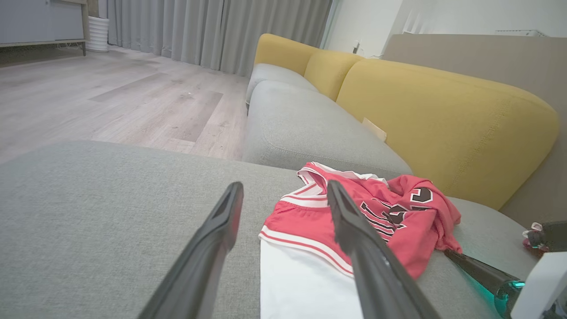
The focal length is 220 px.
Could you estimate how much farther pixel (x=364, y=12) is from the camera than pixel (x=447, y=244)? In m, please. Format: JSON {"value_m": 1.76}
Could you tell me how far apart pixel (x=364, y=12) and pixel (x=175, y=100) really are? In m, please. Format: JSON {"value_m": 1.96}
What's the distance to pixel (x=312, y=93) from the camera position? In m, please. Format: JSON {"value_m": 1.39}
Along the viewing direction, how far away is pixel (x=218, y=33)? In m, please. Format: JSON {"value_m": 3.10}
Which one is deeper in the image, pixel (x=175, y=100) or pixel (x=308, y=68)? Format: JSON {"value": "pixel (x=308, y=68)"}
Let me know the depth of pixel (x=354, y=85). In m, please. Format: JSON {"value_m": 1.39}
